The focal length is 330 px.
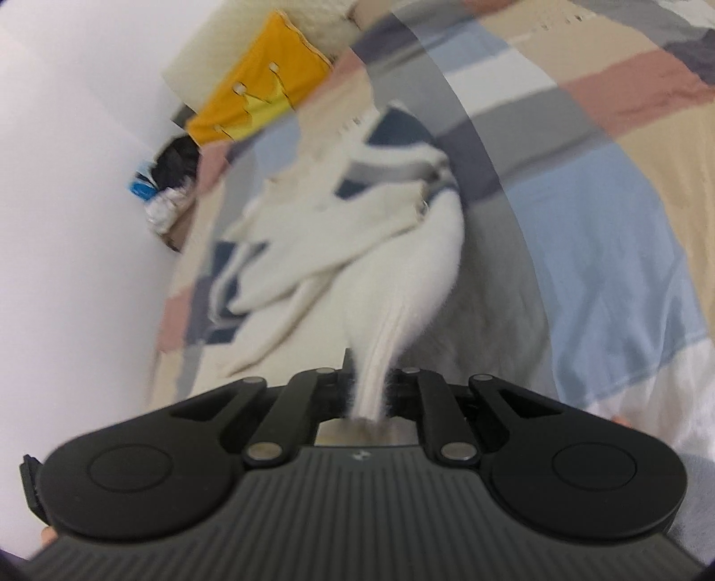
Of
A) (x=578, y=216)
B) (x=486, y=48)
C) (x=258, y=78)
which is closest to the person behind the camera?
(x=578, y=216)

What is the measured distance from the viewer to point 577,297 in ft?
0.829

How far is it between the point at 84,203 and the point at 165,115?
1.977 feet

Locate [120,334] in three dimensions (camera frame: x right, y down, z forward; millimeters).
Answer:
(-1065, 259, 1149)

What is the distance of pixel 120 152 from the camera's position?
132.4 cm

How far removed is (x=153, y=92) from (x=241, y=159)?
857 mm

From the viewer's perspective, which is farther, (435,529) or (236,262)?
(236,262)

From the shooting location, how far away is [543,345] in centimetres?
25.3

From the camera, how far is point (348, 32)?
3.121 ft

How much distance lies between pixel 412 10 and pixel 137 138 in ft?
5.195

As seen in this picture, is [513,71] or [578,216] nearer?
[578,216]

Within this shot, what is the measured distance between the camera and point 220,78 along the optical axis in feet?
3.573

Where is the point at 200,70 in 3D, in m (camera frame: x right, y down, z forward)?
(-0.678, -0.848, 1.059)

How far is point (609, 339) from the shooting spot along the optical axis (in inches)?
8.48

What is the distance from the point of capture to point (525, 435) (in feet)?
0.184

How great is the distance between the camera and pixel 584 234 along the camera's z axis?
10.83 inches

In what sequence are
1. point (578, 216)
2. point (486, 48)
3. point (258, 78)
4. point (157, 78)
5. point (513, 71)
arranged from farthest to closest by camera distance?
point (157, 78) > point (258, 78) > point (486, 48) > point (513, 71) > point (578, 216)

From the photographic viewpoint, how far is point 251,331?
1.582 feet

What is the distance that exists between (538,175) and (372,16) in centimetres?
85.8

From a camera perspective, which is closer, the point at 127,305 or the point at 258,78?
the point at 258,78

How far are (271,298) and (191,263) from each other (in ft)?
1.797

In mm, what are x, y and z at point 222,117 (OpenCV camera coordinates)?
(-549, -610, 1099)

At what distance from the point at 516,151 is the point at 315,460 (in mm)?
429
